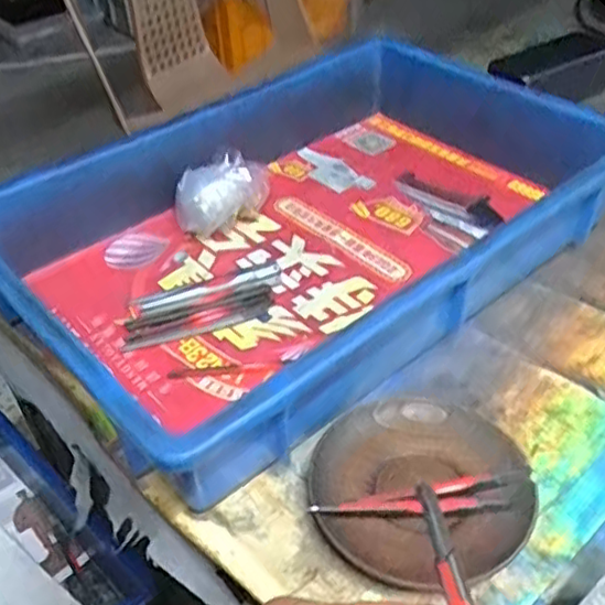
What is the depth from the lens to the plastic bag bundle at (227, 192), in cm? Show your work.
Edge pixels: (175, 211), (267, 171)
Actual span parallel to the image plane ≈ 7.9 cm
Span in the image = √((267 - 175)² + (211 - 171)²) = 100 px
Focal length ≈ 710 px
Distance = focal length × actual span / span in the image = 710 × 7.9 / 100 = 56.1 cm
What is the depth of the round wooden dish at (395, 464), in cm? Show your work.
Edge pixels: (307, 493), (537, 493)
Actual span parallel to the image plane ≈ 12.3 cm
Span in the image = 537 - 307 = 230 px
Distance = focal length × actual span / span in the image = 710 × 12.3 / 230 = 38.0 cm
